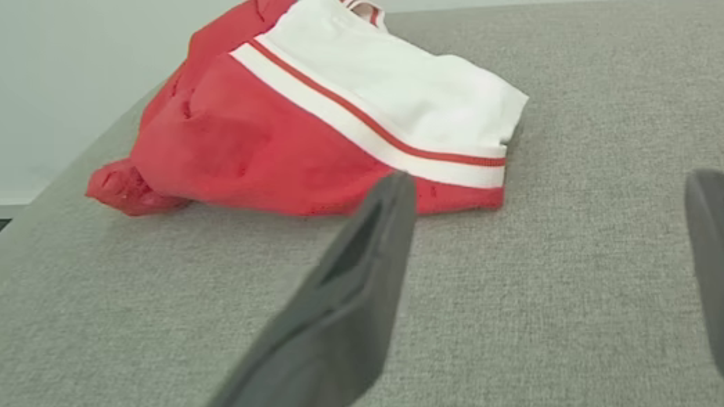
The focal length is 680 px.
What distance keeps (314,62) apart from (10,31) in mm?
628

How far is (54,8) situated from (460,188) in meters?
0.667

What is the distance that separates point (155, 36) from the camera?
2.599ft

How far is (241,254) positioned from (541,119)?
15.3cm

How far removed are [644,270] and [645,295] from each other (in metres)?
0.012

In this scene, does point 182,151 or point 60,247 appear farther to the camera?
point 60,247

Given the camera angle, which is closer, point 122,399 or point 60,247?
point 122,399

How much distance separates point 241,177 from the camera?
299 mm

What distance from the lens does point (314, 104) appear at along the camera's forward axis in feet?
1.014

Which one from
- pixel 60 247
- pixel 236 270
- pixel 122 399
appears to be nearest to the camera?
pixel 122 399

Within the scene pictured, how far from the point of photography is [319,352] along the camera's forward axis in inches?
3.27

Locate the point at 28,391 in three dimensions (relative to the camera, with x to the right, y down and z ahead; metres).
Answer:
(-0.121, 0.070, 0.290)

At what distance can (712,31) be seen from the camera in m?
0.372

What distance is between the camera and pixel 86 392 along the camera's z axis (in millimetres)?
279

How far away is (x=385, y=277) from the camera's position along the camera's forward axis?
0.315ft

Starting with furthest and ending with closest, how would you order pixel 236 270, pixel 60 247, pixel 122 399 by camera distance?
pixel 60 247
pixel 236 270
pixel 122 399

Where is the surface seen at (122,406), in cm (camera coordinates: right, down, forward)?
(-8.2, 7.2, 26.9)

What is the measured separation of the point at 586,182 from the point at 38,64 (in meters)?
0.742

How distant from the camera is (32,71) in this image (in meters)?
0.861

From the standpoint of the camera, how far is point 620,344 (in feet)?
0.721

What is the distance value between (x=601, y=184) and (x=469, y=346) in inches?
3.77

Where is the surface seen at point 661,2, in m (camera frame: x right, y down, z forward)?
(0.205, -0.142, 0.431)
